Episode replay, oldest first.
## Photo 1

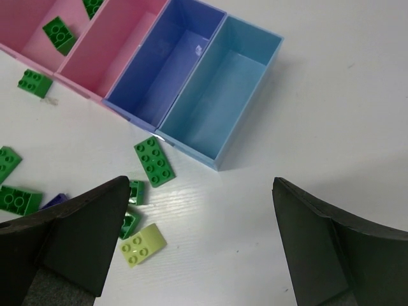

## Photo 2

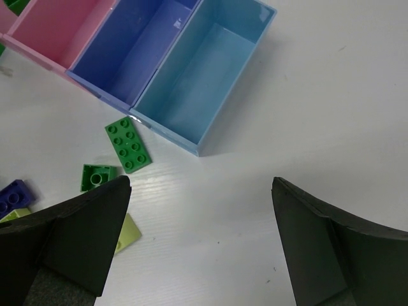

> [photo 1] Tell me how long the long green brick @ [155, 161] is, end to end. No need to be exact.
I'd say 64 mm.
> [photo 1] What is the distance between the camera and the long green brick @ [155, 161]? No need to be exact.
Looks like 336 mm.
